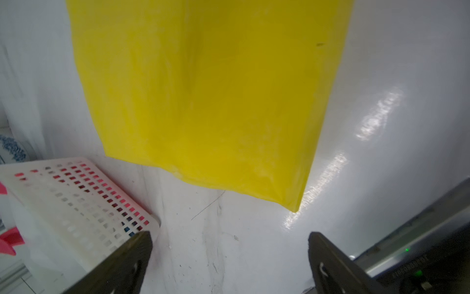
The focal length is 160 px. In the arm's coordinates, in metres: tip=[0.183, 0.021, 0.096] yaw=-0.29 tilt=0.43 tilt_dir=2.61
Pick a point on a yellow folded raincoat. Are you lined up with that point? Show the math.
Yellow folded raincoat: at (203, 89)
Where the gripper would land: (263, 172)
Offset right in the picture: about -0.062 m
Offset up in the picture: about 0.073 m
Picture right, in the arm's axes = (cos(yaw), sin(yaw)) = (cos(-0.29), sin(-0.29)) = (0.958, -0.286)
Picture up, in the arm's axes = (-sin(yaw), cos(yaw)) = (0.286, 0.958)
Move = offset right * picture right + offset up * picture up = -0.062 * (0.958, -0.286) + 0.073 * (0.286, 0.958) = (-0.039, 0.088) m
Target = tip + move = (0.183, 0.021) + (-0.039, 0.088) = (0.144, 0.109) m
Length of the move = sqrt((-0.039)^2 + 0.088^2) = 0.096 m
Lined up (within 0.02 m)? 0.096 >= 0.02, so no
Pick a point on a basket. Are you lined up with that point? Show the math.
Basket: at (76, 203)
Where the gripper would land: (263, 172)
Offset right in the picture: about -0.238 m
Offset up in the picture: about -0.066 m
Picture right, in the arm's axes = (cos(yaw), sin(yaw)) = (cos(-0.29), sin(-0.29)) = (0.958, -0.286)
Picture up, in the arm's axes = (-sin(yaw), cos(yaw)) = (0.286, 0.958)
Move = offset right * picture right + offset up * picture up = -0.238 * (0.958, -0.286) + (-0.066) * (0.286, 0.958) = (-0.247, 0.005) m
Target = tip + move = (0.183, 0.021) + (-0.247, 0.005) = (-0.064, 0.026) m
Length of the move = sqrt((-0.247)^2 + 0.005^2) = 0.247 m
Lined up (within 0.02 m)? 0.247 >= 0.02, so no
